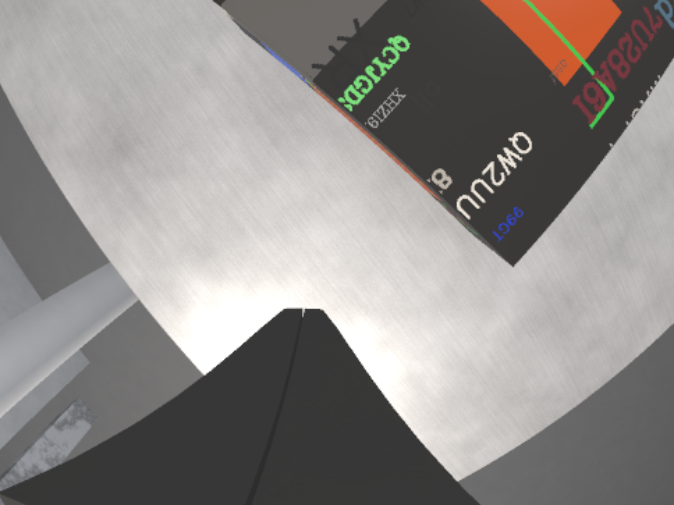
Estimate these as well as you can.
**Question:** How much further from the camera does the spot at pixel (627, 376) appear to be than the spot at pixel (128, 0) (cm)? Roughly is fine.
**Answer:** 99

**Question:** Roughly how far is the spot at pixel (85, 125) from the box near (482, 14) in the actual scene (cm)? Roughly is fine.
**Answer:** 21

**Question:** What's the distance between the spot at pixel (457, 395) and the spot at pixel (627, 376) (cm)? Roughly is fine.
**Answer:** 137

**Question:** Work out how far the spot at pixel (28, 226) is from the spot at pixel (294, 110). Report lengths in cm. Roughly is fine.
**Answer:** 130

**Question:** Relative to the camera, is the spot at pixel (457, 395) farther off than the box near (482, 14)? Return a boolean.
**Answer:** true

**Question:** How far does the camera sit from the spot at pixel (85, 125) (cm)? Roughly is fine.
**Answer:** 20

